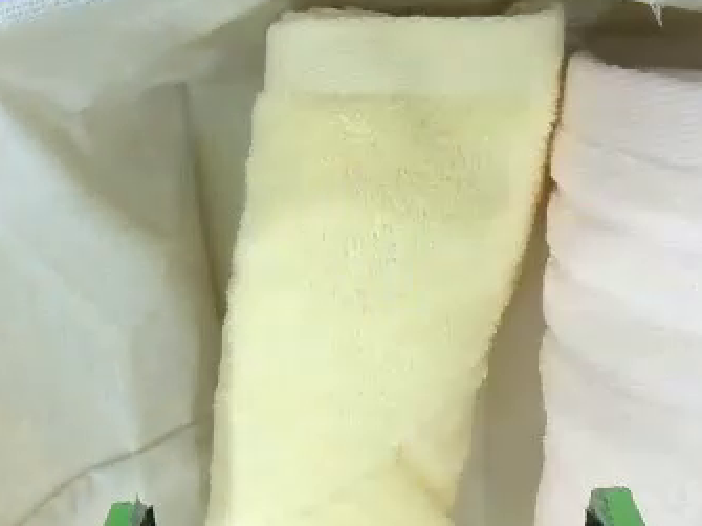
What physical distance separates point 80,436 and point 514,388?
14.4 centimetres

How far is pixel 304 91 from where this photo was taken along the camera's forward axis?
183mm

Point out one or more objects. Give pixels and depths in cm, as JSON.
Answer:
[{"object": "pale cream towel", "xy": [677, 378], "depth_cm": 17.6}, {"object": "yellow towel", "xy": [374, 334], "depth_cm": 19.5}]

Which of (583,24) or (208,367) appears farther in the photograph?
(208,367)

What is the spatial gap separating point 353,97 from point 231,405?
96 millimetres

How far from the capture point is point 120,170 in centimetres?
22.6

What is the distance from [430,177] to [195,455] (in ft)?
0.480

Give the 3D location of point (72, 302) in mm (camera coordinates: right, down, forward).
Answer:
(-82, 11, 213)

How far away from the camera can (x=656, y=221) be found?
17.0cm

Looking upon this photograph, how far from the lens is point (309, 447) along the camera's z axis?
0.682 feet

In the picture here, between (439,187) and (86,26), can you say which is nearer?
(86,26)

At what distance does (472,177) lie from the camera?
180 mm

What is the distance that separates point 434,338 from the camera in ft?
0.642

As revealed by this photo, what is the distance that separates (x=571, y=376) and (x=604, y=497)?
6.9 cm

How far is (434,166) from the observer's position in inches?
7.06

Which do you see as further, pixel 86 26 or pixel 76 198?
pixel 76 198

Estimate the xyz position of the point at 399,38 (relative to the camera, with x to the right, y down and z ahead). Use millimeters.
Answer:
(11, -52, 171)

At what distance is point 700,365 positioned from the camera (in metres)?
0.173
